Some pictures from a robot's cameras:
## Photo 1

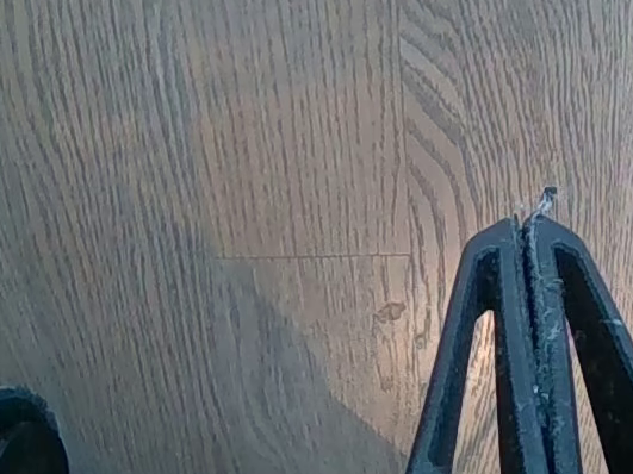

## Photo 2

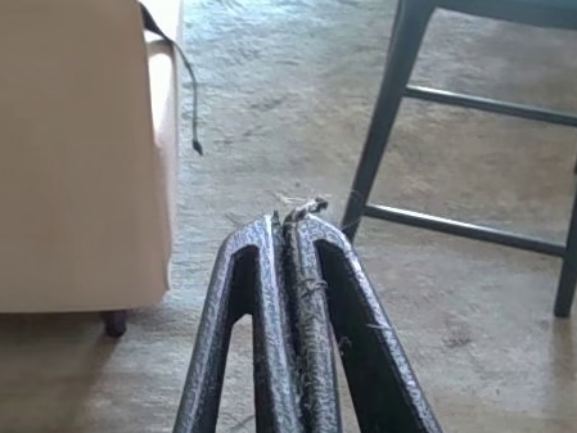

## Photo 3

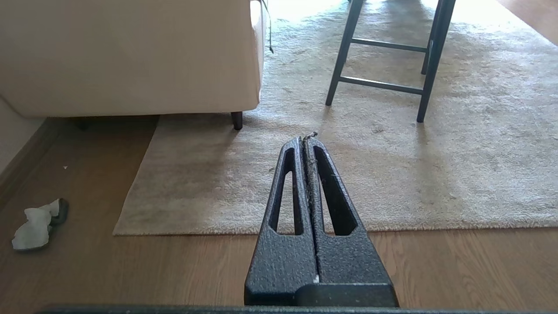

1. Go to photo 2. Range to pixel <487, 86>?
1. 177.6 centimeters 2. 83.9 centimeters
1
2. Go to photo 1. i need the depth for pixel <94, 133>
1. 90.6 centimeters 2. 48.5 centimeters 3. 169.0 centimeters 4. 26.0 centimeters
2
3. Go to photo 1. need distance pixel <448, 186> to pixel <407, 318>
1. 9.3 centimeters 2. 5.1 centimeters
1
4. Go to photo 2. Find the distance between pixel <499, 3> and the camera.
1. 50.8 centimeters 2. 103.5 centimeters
2
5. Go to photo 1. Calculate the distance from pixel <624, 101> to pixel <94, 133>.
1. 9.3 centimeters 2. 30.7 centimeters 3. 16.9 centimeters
2
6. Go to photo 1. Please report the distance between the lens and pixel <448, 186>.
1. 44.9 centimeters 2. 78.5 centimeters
1
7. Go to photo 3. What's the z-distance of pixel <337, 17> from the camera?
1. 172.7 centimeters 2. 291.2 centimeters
1
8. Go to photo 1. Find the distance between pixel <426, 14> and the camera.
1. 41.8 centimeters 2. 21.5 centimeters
1
